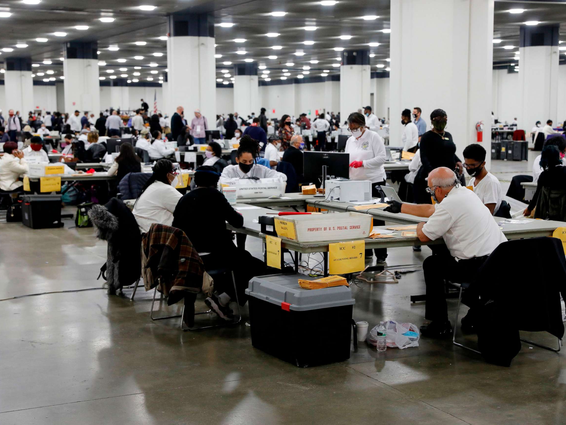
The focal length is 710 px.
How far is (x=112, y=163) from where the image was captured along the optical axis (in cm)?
1095

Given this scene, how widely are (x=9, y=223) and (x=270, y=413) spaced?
7.57m

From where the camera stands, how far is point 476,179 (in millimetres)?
5717

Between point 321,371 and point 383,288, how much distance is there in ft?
7.19

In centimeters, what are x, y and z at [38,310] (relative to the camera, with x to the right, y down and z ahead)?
(-182, 73, 527)

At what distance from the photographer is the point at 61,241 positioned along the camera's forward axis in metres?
8.39

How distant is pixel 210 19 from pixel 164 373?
45.5 feet

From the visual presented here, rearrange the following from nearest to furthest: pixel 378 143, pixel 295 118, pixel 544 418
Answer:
pixel 544 418 → pixel 378 143 → pixel 295 118

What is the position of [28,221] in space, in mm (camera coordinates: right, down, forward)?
(-3378, 122, 9423)

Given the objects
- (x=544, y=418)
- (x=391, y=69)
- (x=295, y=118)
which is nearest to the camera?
(x=544, y=418)

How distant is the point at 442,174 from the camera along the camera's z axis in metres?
4.35

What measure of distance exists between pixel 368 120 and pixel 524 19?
4.84 metres

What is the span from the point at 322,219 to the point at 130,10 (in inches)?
515

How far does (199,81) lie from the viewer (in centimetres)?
1659

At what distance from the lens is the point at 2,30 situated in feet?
65.0

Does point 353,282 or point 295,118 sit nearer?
point 353,282

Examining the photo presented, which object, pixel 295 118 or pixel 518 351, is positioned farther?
pixel 295 118

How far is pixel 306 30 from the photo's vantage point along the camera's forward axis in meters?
20.4

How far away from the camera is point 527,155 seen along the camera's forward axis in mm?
20157

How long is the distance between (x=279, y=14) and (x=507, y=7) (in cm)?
528

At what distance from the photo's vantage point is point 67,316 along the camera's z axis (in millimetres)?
5100

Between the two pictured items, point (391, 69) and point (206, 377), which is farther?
point (391, 69)

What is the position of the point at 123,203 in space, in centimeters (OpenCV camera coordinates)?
(-129, -8, 572)
